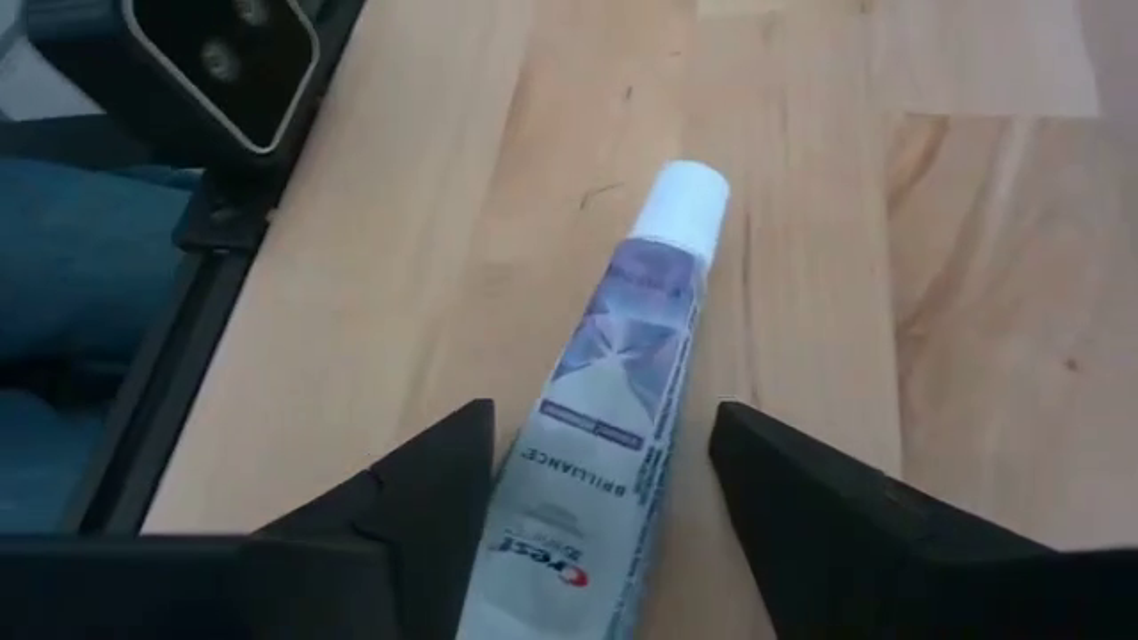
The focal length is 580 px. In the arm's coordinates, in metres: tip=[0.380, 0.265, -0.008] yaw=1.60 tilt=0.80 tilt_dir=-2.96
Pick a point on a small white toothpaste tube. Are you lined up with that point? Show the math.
Small white toothpaste tube: at (612, 363)
Spot straight below the gripper: (619, 422)
Gap right in the picture ≈ 0.000 m
Gap up in the picture ≈ 0.006 m
Picture right, in the arm's axes = (cos(yaw), sin(yaw)) = (cos(1.60), sin(1.60)) = (-0.029, 1.000)
Picture up, in the arm's axes = (-sin(yaw), cos(yaw)) = (-1.000, -0.029)
Move = gap right × picture right + gap up × picture up = 0.000 × (-0.029, 1.000) + 0.006 × (-1.000, -0.029) = (-0.006, 0.000) m
Target = tip + move = (0.380, 0.265) + (-0.006, 0.000) = (0.374, 0.265) m
Length of the move = √((-0.006)² + 0.000²) = 0.006 m
Lined up (within 0.02 m)? 0.006 < 0.02, so yes
